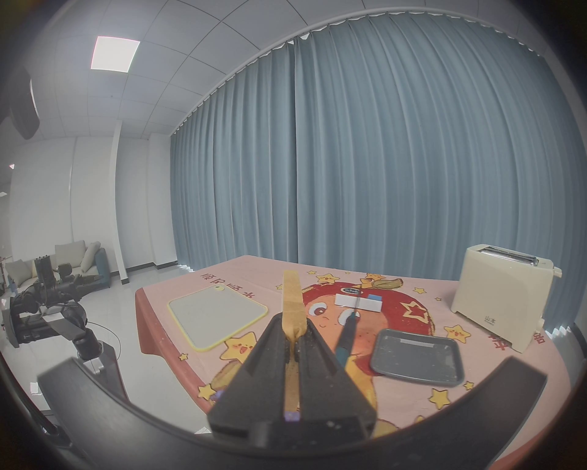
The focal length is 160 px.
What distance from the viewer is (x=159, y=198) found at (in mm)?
2622

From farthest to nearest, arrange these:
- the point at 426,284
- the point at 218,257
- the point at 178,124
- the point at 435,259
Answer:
the point at 178,124
the point at 218,257
the point at 435,259
the point at 426,284

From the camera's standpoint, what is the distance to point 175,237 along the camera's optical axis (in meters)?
2.831

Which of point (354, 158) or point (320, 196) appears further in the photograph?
point (320, 196)

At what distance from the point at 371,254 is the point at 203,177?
2.190m

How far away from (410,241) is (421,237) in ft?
0.251

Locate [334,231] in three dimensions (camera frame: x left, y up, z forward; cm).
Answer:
(-29.8, 2.7, 113.1)

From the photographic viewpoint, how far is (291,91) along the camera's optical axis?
110.5 centimetres

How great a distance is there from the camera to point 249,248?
163.5 cm

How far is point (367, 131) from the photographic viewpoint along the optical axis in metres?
0.886

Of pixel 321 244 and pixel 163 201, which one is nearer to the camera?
pixel 321 244

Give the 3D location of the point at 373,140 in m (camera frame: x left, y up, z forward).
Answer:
(-0.524, 0.615, 0.878)

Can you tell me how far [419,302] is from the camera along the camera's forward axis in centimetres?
33.4

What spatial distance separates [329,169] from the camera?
1059mm

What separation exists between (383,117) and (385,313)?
113.3 cm

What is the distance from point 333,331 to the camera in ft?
0.949

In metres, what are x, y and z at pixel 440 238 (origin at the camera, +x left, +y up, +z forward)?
(-0.900, -0.022, 0.757)

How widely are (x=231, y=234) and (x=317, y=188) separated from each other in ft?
3.657

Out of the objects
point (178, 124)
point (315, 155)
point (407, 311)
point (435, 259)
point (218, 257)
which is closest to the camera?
point (407, 311)

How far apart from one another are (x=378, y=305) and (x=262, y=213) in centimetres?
128.1

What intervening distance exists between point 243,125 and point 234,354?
72.66 inches

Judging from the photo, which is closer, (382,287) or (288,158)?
(382,287)

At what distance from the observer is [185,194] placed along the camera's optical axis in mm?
2311
